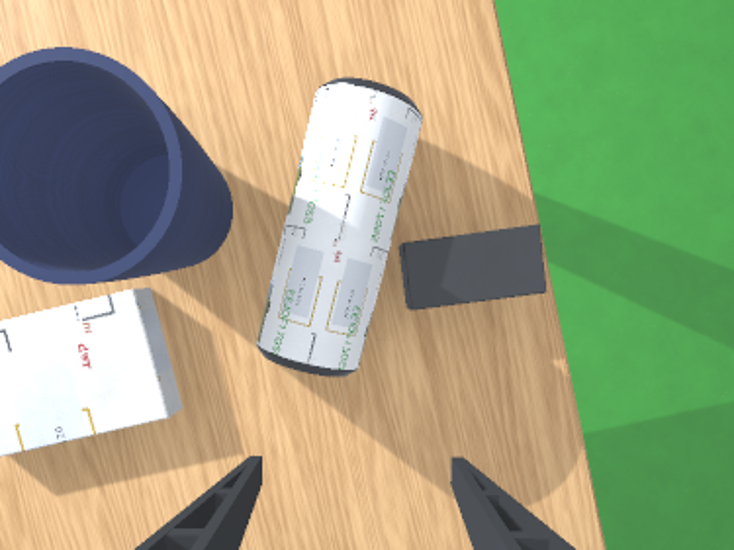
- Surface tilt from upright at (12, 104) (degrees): 3°
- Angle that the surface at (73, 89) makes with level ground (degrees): 87°
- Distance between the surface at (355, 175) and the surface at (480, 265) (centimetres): 7.6 centimeters
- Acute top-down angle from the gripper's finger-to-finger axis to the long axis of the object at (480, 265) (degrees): 8°
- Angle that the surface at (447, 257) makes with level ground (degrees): 0°
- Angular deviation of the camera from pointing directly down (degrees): 1°
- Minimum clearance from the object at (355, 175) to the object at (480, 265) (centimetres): 0.5 centimeters
